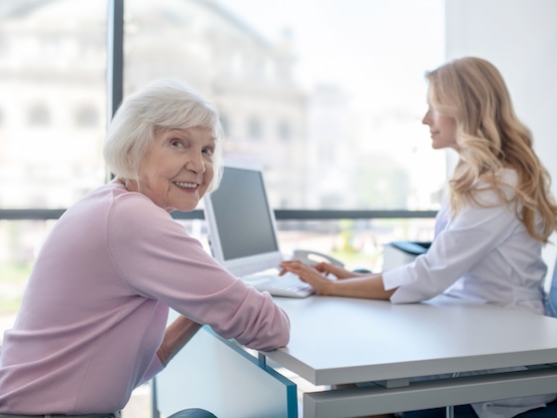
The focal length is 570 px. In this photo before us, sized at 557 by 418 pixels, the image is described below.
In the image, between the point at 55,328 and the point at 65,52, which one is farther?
the point at 65,52

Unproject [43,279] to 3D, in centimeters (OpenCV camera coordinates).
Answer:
(-47, 14, 113)

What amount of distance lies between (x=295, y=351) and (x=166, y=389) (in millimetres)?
1102

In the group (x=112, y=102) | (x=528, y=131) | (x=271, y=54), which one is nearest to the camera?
(x=528, y=131)

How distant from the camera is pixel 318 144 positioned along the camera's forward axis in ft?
10.8

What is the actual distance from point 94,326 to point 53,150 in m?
1.78

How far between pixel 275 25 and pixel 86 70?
1057 millimetres

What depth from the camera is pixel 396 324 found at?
1375 millimetres

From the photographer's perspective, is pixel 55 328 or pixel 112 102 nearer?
pixel 55 328

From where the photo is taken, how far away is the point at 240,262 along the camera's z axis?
1958 mm

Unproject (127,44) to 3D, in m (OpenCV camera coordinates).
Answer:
(-0.73, -0.79, 2.75)

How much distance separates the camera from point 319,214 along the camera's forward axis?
10.5 ft

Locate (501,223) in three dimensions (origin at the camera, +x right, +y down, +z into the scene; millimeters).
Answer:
(643, 40, 1644)

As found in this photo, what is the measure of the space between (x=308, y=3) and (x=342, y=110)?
0.63 metres

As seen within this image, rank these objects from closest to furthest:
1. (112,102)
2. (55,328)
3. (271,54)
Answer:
(55,328) < (112,102) < (271,54)

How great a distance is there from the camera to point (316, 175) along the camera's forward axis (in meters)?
3.27

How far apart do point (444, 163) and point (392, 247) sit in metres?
1.72

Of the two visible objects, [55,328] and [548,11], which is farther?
[548,11]

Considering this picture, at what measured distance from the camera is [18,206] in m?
2.46

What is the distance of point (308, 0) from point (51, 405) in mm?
2733

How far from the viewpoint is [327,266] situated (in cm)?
201

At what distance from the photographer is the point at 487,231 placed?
163 centimetres

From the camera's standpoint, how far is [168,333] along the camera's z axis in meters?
1.47
